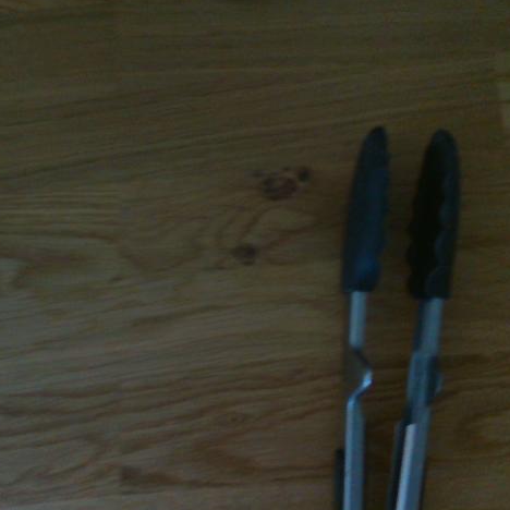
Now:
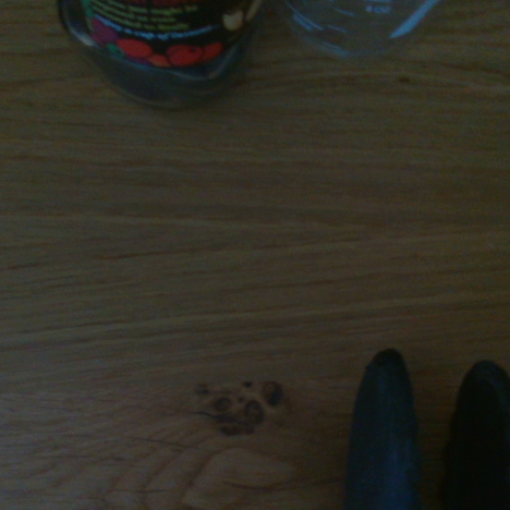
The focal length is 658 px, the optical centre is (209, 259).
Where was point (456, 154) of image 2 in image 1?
[427, 13]
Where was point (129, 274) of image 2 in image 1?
[207, 104]
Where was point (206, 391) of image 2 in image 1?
[259, 175]
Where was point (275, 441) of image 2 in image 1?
[304, 204]
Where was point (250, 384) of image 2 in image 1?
[287, 169]
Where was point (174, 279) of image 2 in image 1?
[237, 106]
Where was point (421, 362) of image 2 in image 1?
[401, 150]
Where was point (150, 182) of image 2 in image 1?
[220, 46]
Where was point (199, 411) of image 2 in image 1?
[255, 187]
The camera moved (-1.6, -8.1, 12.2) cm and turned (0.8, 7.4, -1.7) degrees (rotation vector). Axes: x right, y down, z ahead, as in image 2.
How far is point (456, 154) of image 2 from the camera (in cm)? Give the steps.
Match in image 1: (427, 13)
Lens distortion: small
Corrected for the turn = (427, 13) rotated by (-0.8, -7.4, 1.7) degrees = (342, 37)
Shift in y = 37 - 154 = -117 px
Pixels from centre = 37 - 259 = -222 px
Depth = (focal length × move down - pixels from centre × move ahead) / shift = (658 × (-8.1) - (-222) × 12.2) / (-117) = (-5329.8 - (-2708.4)) / (-117) = -2621.4 / (-117) = 22.4 cm
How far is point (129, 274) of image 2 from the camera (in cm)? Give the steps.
Match in image 1: (207, 104)
Lens distortion: small
Corrected for the turn = (207, 104) rotated by (-0.8, -7.4, 1.7) degrees = (126, 111)
Shift in y = 111 - 274 = -163 px
Pixels from centre = 111 - 259 = -148 px
Depth = (focal length × move down - pixels from centre × move ahead) / shift = (658 × (-8.1) - (-148) × 12.2) / (-163) = (-5329.8 - (-1805.6)) / (-163) = -3524.2 / (-163) = 21.6 cm
